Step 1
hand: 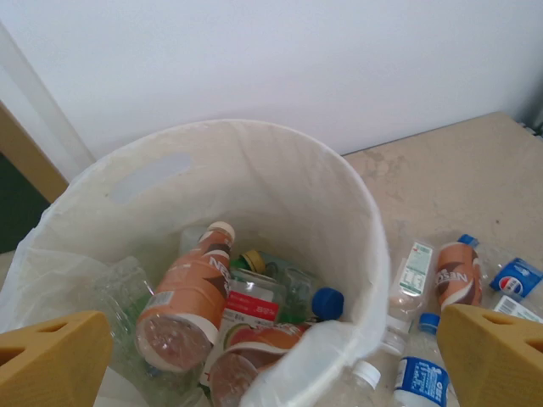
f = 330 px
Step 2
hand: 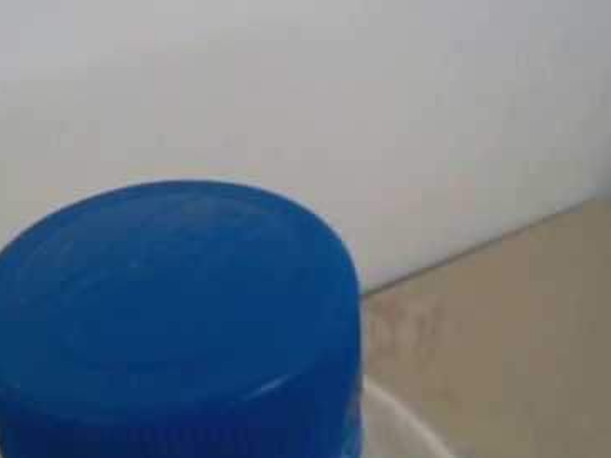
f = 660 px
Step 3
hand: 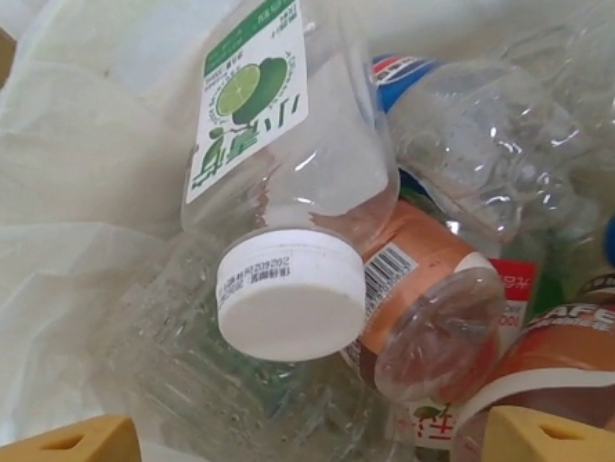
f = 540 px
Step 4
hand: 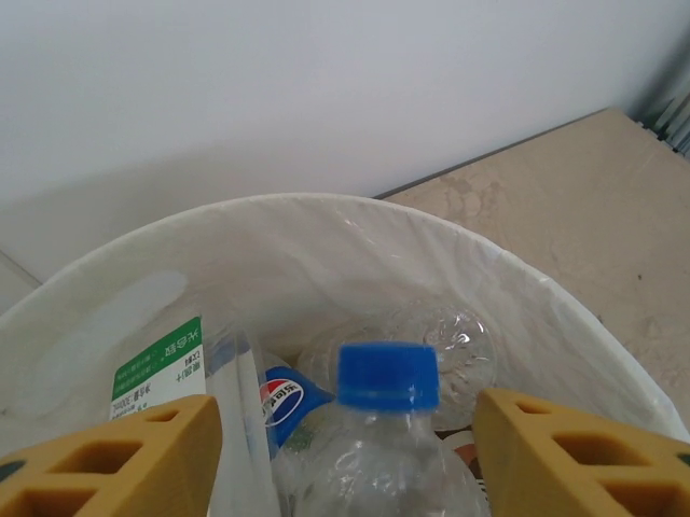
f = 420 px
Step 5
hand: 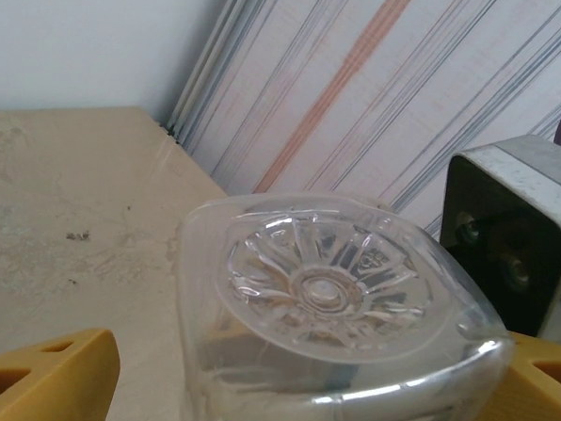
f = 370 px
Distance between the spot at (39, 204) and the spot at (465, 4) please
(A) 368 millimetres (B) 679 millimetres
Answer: B
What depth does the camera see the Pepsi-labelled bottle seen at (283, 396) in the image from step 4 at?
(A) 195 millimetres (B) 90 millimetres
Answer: A
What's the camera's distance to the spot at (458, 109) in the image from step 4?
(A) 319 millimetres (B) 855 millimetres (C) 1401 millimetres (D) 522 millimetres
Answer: D
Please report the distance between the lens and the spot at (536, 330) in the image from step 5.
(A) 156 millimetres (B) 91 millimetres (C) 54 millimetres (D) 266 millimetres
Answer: B
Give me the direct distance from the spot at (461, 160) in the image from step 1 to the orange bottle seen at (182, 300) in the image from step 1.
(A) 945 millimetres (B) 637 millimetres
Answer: B
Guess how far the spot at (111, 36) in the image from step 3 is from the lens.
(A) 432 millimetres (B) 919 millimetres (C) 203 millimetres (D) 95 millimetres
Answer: C
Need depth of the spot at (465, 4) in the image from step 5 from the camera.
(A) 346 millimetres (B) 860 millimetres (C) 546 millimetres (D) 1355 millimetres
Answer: C
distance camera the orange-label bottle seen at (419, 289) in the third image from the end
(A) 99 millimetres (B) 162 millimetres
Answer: B
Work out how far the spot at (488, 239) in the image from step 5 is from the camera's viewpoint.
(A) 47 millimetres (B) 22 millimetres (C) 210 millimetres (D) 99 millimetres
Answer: D
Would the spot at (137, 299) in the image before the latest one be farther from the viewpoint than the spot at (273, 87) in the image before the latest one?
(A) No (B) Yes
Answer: A
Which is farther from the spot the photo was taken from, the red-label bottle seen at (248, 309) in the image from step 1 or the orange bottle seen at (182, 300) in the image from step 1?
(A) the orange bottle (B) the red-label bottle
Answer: B
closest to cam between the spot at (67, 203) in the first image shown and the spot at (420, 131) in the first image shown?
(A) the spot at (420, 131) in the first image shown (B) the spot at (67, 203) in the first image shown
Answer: B
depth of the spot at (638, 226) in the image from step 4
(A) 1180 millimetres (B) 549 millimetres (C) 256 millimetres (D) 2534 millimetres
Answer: B
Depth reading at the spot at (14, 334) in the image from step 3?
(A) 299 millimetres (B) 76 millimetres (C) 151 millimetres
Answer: C
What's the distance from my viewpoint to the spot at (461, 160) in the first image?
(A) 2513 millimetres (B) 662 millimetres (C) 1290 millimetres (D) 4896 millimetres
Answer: B
